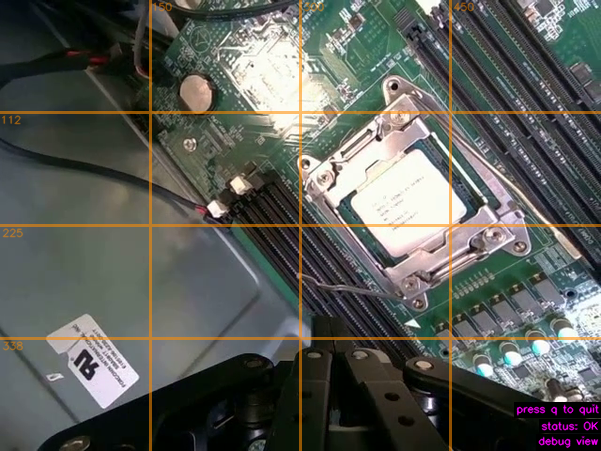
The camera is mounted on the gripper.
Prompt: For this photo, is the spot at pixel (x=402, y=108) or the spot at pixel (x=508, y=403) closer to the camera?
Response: Going with the spot at pixel (x=508, y=403).

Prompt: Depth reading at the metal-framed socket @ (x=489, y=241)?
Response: About 16.8 centimeters.

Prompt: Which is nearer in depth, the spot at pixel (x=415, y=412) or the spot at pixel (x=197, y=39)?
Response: The spot at pixel (x=415, y=412) is nearer the lens.

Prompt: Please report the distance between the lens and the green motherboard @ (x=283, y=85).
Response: I'd say 18.5 centimeters.

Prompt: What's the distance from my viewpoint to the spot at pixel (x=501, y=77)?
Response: It's 15.1 centimeters away.

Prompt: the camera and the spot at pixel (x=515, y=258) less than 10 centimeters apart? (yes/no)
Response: No.

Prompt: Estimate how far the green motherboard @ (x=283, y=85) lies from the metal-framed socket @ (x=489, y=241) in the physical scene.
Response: Just about 12.4 centimeters.

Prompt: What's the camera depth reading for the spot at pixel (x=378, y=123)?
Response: Its depth is about 17.0 centimeters.

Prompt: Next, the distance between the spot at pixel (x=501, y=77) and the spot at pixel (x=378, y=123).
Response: About 5.3 centimeters.

